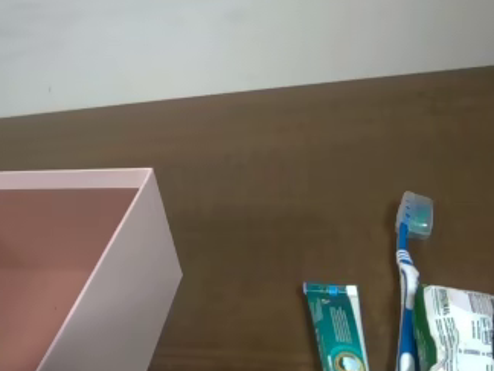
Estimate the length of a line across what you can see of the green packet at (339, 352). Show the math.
Actual size ≈ 2.4 cm
Edges: (320, 356), (365, 349)
Size in pixels = sqrt((365 - 320)^2 + (356 - 349)^2) = 46 px
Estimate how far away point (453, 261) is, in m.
0.323
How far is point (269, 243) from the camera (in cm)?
37.0
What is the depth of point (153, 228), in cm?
30.6
